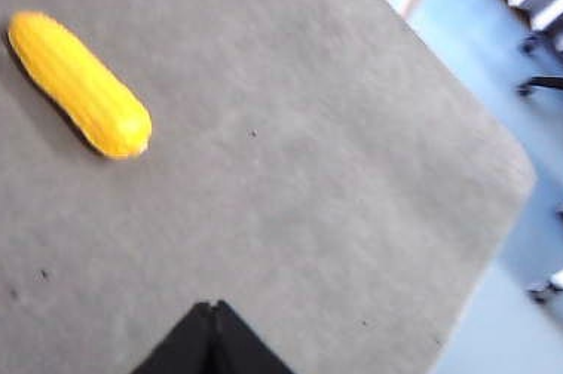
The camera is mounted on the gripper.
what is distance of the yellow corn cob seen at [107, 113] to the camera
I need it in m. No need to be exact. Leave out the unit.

0.47

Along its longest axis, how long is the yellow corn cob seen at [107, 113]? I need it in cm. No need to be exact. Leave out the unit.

14

